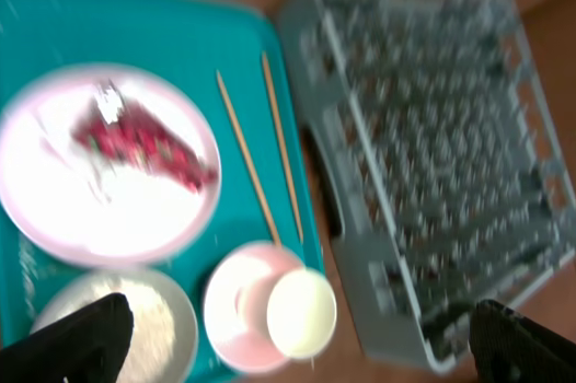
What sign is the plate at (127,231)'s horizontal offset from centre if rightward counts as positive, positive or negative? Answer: negative
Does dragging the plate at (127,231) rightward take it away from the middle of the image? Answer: no
